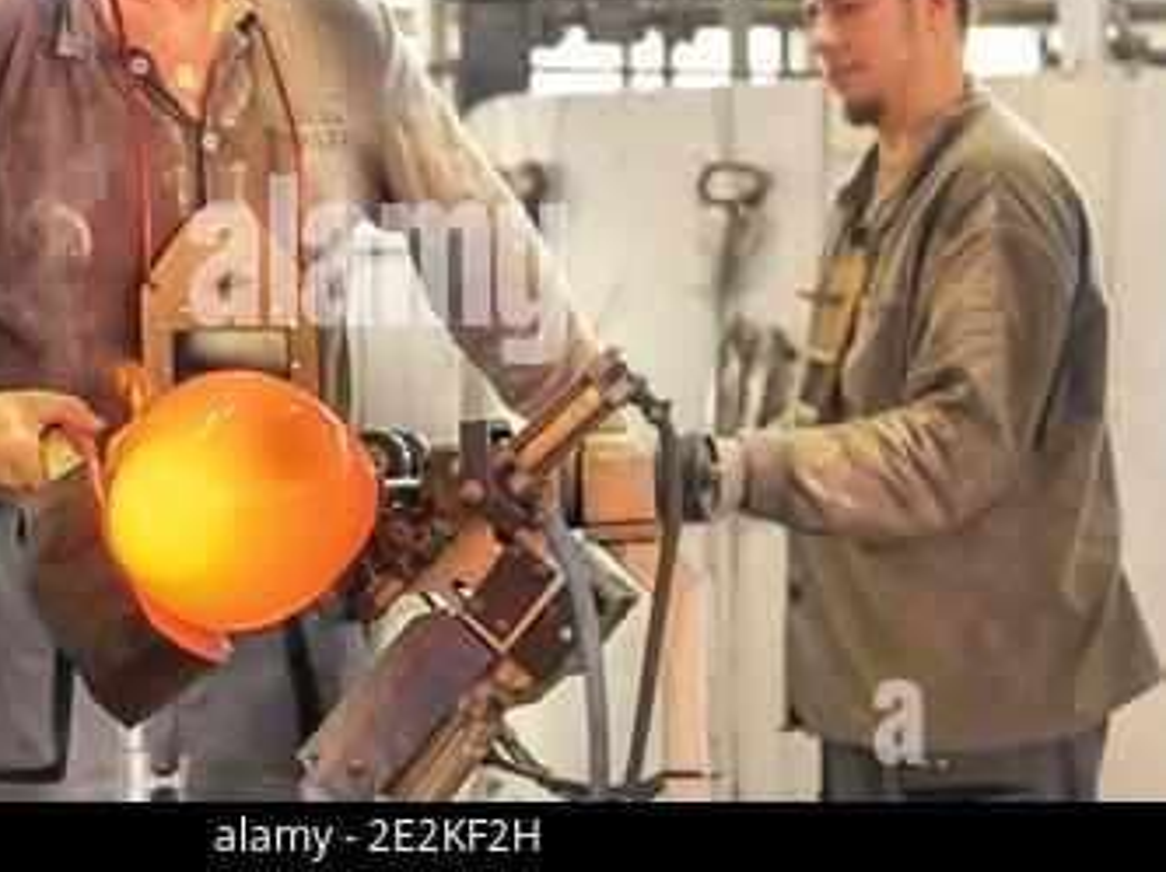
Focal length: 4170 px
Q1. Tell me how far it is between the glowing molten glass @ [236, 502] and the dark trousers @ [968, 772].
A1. Just about 0.91m.

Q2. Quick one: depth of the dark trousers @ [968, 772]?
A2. Around 3.99m.

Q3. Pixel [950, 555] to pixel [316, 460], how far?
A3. Around 0.76m.

